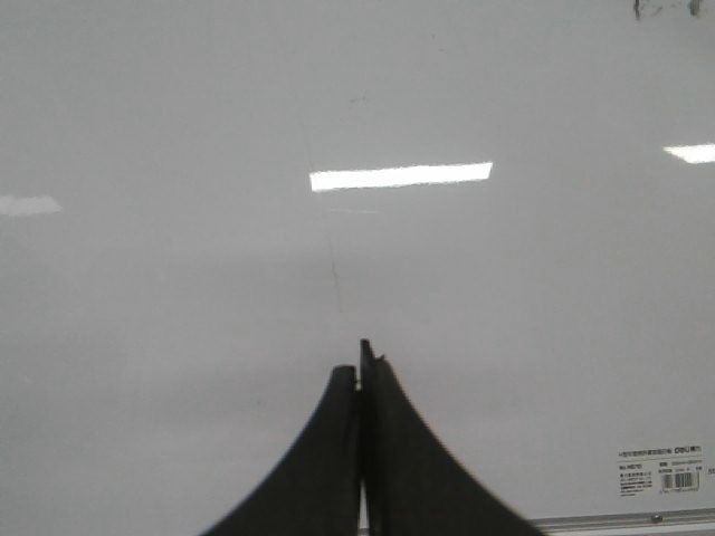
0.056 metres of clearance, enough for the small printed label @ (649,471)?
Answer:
Yes
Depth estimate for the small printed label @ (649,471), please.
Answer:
I'd estimate 327 millimetres.
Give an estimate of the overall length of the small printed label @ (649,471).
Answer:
It measures roughly 50 millimetres.
